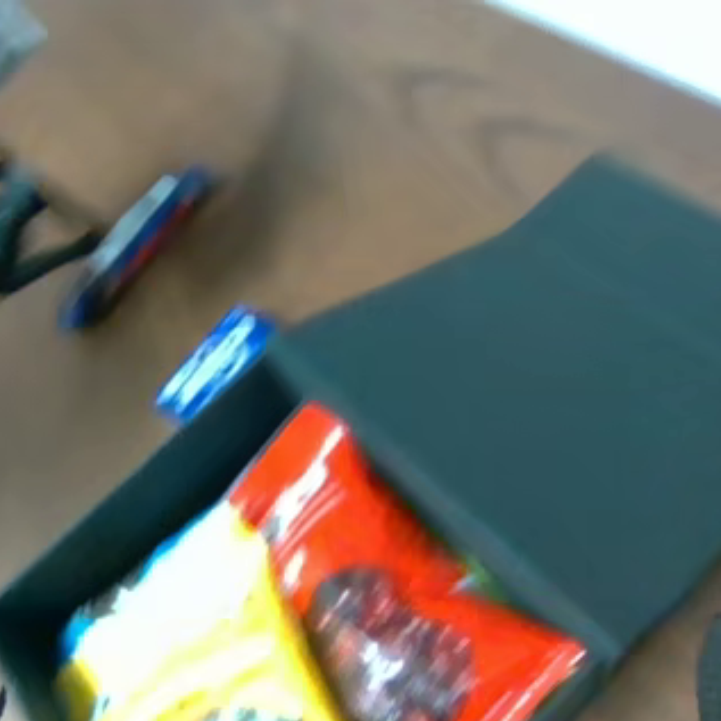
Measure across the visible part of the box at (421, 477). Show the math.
Actual span ≈ 20.0 cm
Edge pixels: (286, 332), (607, 676)
Apparent span = √((607 − 286)² + (676 − 332)²) = 471 px
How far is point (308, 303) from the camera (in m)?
0.457
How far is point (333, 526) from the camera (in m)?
0.312
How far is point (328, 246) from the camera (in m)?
0.475
